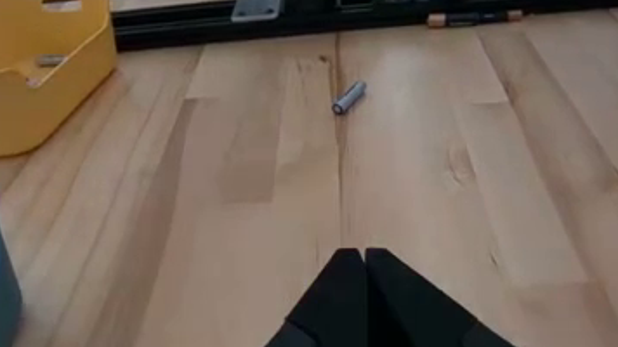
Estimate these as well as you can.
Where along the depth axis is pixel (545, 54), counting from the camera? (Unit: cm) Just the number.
50.3
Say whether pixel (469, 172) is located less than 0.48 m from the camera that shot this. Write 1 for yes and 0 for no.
1
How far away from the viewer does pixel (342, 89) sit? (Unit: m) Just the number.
0.493
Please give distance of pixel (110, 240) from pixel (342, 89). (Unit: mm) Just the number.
234
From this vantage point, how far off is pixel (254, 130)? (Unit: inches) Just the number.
17.9
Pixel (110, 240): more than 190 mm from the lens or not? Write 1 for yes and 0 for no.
1
